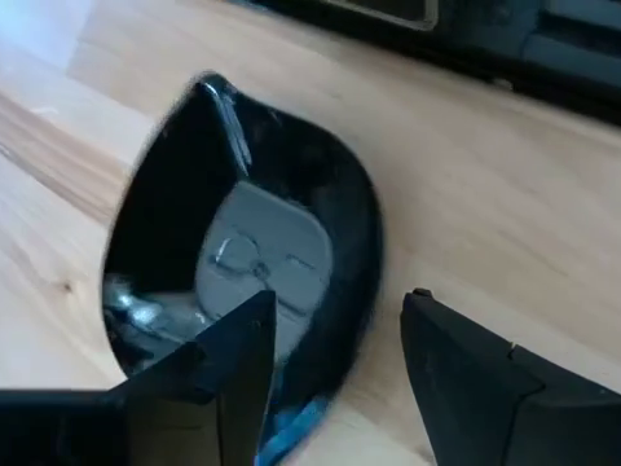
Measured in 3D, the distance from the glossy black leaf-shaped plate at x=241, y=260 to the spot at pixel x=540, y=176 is 8.0 centimeters.
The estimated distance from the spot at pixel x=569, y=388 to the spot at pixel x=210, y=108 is 10.5 centimeters.
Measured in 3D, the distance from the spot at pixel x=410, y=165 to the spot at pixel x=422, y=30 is 3.4 centimeters.
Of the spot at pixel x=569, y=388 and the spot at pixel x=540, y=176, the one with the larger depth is the spot at pixel x=540, y=176.
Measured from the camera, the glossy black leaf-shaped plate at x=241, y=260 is 12.0 centimeters away.
